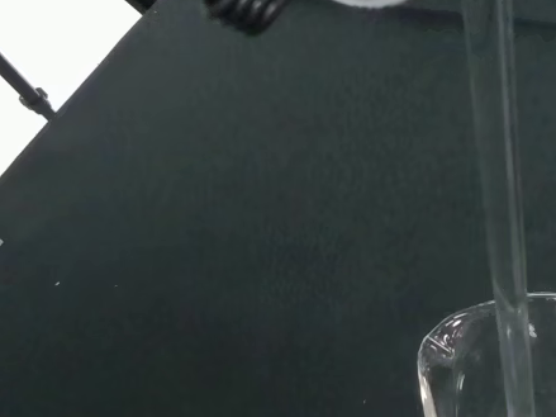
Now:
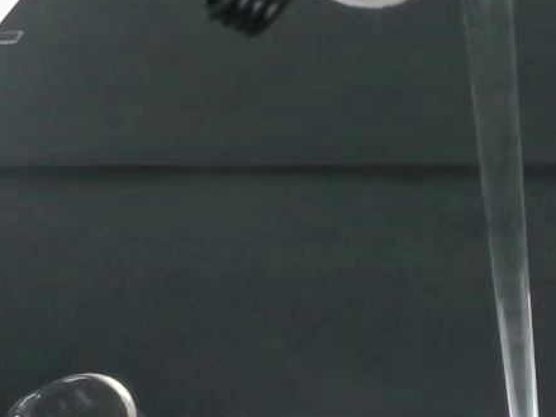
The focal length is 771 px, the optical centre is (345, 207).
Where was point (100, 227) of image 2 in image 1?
[453, 88]
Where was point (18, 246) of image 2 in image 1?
[347, 96]
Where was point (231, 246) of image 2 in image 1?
out of view
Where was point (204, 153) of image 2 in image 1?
out of view
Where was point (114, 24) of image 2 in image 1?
out of view
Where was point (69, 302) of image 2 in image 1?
[417, 175]
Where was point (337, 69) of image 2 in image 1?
out of view
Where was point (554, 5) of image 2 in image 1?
out of view
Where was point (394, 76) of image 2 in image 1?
out of view
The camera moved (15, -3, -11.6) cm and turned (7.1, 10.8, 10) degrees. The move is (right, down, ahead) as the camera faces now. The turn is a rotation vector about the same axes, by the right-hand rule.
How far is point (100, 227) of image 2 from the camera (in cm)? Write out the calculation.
Match in image 1: (453, 88)
Lens distortion: small
Without the rotation = (453, 88) rotated by (-7.1, -10.8, -10) degrees = (293, 181)
Shift in x = 293 - 100 = 193 px
Pixels from centre = 293 - 345 = -52 px
Depth = (focal length * move right - pixels from centre * move ahead) / shift = (771 * 15 - (-52) * (-11.6)) / 193 = (11565 - 603.2) / 193 = 10961.8 / 193 = 56.8 cm
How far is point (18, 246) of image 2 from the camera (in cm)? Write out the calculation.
Match in image 1: (347, 96)
Lens distortion: small
Without the rotation = (347, 96) rotated by (-7.1, -10.8, -10) degrees = (190, 205)
Shift in x = 190 - 18 = 172 px
Pixels from centre = 190 - 345 = -155 px
Depth = (focal length * move right - pixels from centre * move ahead) / shift = (771 * 15 - (-155) * (-11.6)) / 172 = (11565 - 1798) / 172 = 9767 / 172 = 56.8 cm
